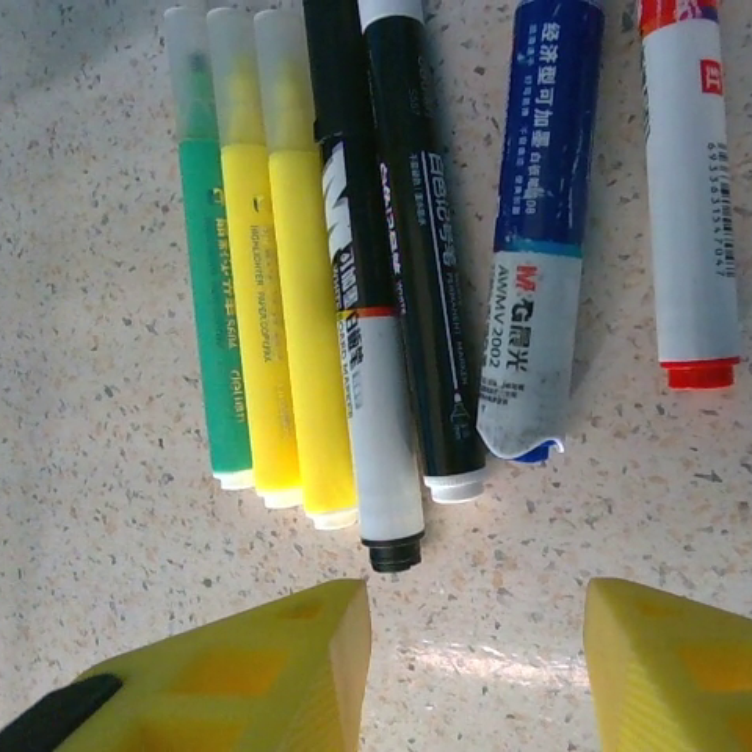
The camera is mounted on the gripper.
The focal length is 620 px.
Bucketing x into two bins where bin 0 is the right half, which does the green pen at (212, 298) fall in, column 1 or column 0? column 1
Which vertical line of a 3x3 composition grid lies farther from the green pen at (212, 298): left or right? right
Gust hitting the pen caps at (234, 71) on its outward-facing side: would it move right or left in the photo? right
